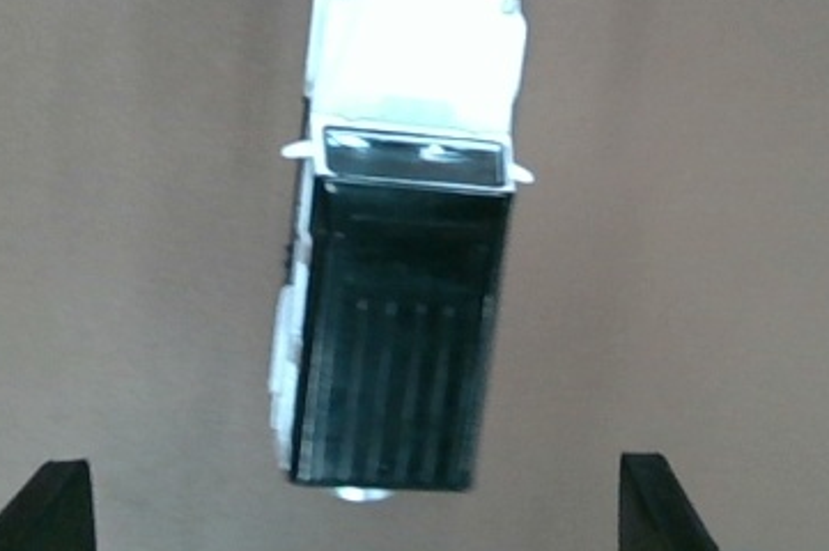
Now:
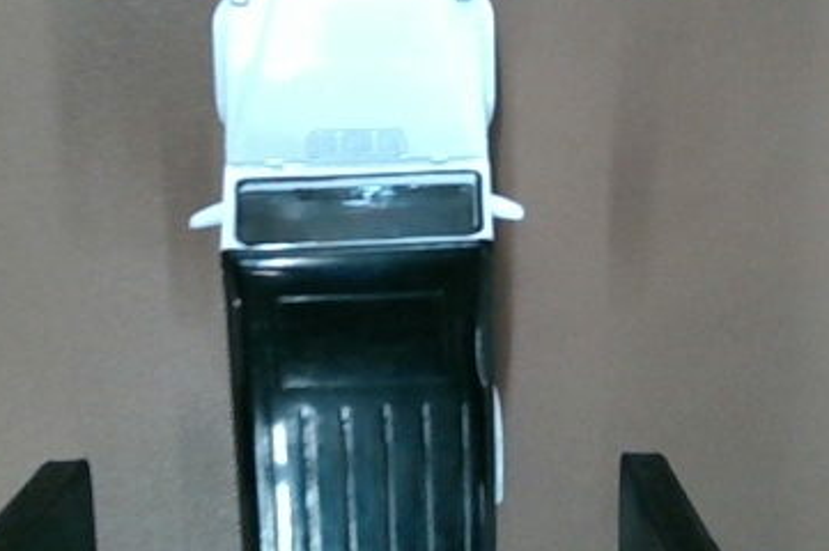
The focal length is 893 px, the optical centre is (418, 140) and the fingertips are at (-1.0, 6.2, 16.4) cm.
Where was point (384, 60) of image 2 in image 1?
[443, 51]
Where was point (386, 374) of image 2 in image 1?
[423, 281]
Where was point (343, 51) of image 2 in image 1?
[414, 39]
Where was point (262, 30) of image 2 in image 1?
[355, 15]
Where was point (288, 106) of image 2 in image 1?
[367, 76]
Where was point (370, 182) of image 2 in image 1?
[423, 140]
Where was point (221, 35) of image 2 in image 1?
[320, 14]
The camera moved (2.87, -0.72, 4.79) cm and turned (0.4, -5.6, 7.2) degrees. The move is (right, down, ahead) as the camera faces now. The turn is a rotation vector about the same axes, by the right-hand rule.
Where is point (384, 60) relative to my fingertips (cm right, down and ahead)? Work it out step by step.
Match in image 1: (443, 51)
Lens distortion: small
With the camera's turn undone = (443, 51) rotated by (-0.4, 5.6, -7.2) degrees = (520, 49)
Parallax in x = 520 - 384 = 136 px
Pixels from centre = 520 - 418 = 102 px
Depth = (focal length · move right - pixels from centre · move ahead) / parallax = (893 · 2.87 - 102 · 4.79) / 136 = (2562.91 - 488.58) / 136 = 2074.33 / 136 = 15.3 cm
Right of the camera = (x - centre x) · depth / focal length = (384 - 418) · 15.3 / 893 = -0.6 cm
Down from the camera = (y - centre y) · depth / focal length = (60 - 140) · 15.3 / 893 = -1.4 cm
From the fingertips = (right, down, depth) - fingertips = (-0.6, -1.4, 15.3) - (-1.0, 6.2, 16.4) = (0.4, -7.6, -1.1) cm
Between the fingers? no
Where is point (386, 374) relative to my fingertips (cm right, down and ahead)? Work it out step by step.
Match in image 1: (423, 281)
Lens distortion: small
With the camera's turn undone = (423, 281) rotated by (-0.4, 5.6, -7.2) degrees = (529, 281)
Parallax in x = 529 - 386 = 143 px
Pixels from centre = 529 - 418 = 111 px
Depth = (focal length · move right - pixels from centre · move ahead) / parallax = (893 · 2.87 - 111 · 4.79) / 143 = (2562.91 - 531.69) / 143 = 2031.22 / 143 = 14.2 cm
Right of the camera = (x - centre x) · depth / focal length = (386 - 418) · 14.2 / 893 = -0.5 cm
Down from the camera = (y - centre y) · depth / focal length = (374 - 140) · 14.2 / 893 = 3.7 cm
From the fingertips = (right, down, depth) - fingertips = (-0.5, 3.7, 14.2) - (-1.0, 6.2, 16.4) = (0.5, -2.5, -2.2) cm
Between the fingers? no
